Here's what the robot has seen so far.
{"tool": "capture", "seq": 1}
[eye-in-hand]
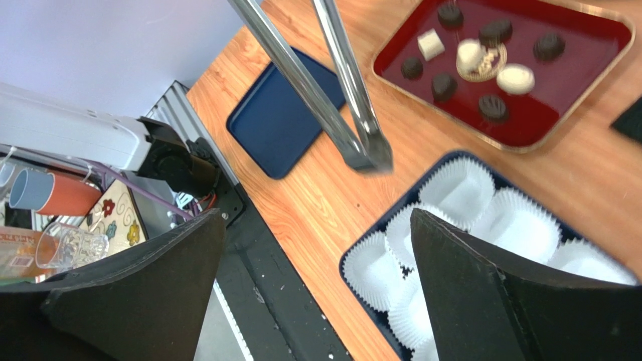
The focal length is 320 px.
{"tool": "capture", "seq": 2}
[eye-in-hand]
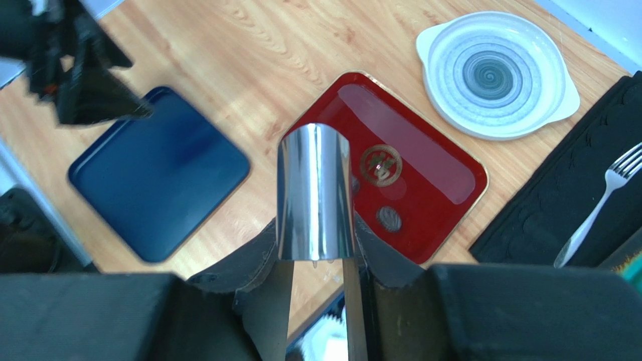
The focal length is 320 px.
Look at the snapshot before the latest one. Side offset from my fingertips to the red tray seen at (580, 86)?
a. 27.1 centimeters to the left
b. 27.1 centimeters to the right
b
